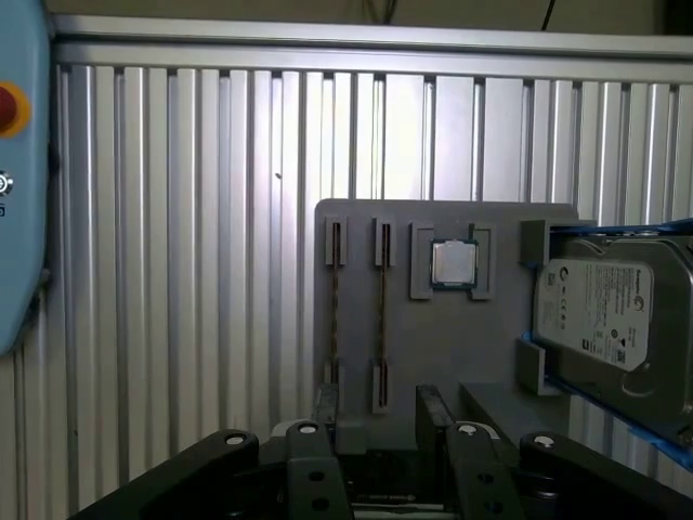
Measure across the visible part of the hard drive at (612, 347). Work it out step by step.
True size ≈ 9.9 cm
Endpoints: (612, 235), (612, 410)
Size in the image = 410 - 235 = 175 px
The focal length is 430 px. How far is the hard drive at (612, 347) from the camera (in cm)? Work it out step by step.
Depth = focal length · true size / size in the image = 430 · 9.9 / 175 = 24.3 cm
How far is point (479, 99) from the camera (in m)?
0.334
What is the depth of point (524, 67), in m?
0.331
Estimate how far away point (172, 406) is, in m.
0.338
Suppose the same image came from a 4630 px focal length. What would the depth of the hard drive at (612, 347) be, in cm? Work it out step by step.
Depth = focal length · true size / size in the image = 4630 · 9.9 / 175 = 261.9 cm
